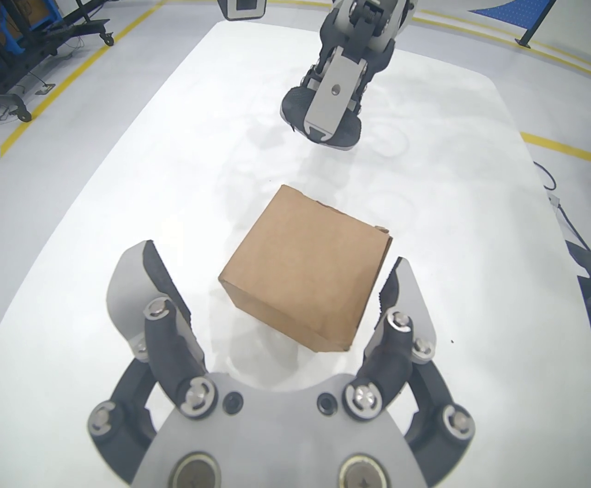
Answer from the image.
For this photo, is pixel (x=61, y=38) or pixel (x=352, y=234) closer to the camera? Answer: pixel (x=352, y=234)
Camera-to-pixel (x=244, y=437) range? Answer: approximately 5.1 cm
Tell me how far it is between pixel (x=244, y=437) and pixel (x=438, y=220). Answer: approximately 28.7 cm
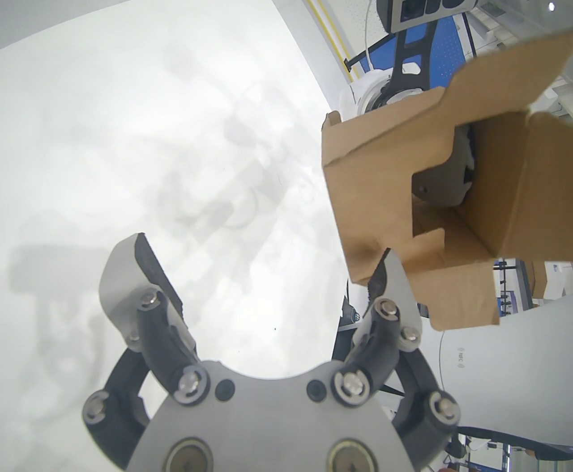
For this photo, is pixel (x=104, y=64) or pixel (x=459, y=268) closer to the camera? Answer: pixel (x=459, y=268)
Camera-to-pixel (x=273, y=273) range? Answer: approximately 33.6 cm
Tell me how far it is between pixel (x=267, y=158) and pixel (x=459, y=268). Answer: approximately 30.8 cm
